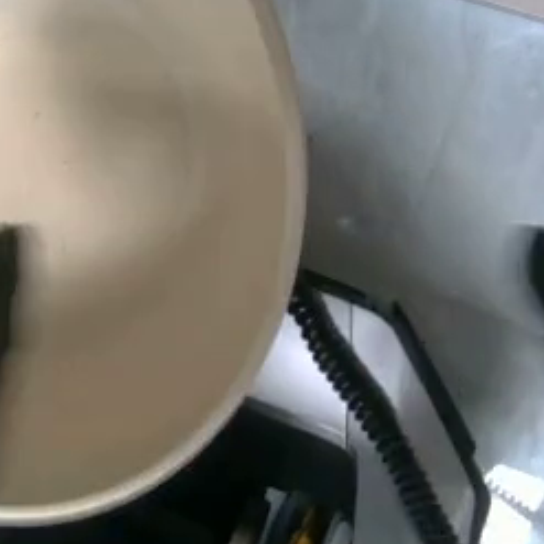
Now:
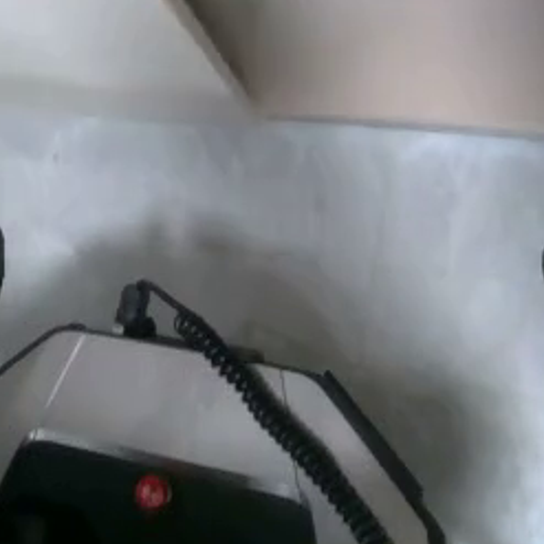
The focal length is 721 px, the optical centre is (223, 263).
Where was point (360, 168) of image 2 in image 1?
[443, 45]
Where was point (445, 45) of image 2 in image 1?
out of view
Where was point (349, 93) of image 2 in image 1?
out of view
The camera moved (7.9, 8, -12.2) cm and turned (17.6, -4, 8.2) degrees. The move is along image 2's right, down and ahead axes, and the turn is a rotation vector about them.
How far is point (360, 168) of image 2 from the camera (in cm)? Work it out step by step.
Same point in image 1: (443, 45)
Lens distortion: small
Without the rotation = (443, 45) rotated by (-17.6, 4, -8.2) degrees = (470, 238)
Shift in x = 470 - 360 = 110 px
Pixels from centre = 470 - 223 = 247 px
Depth = (focal length * move right - pixels from centre * move ahead) / shift = (721 * 7.9 - 247 * (-12.2)) / 110 = (5695.9 - (-3013.4)) / 110 = 8709.3 / 110 = 79.2 cm
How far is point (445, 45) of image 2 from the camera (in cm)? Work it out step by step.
Same point in image 1: out of view, so can't triangulate
Estimated depth ~ 65.2 cm
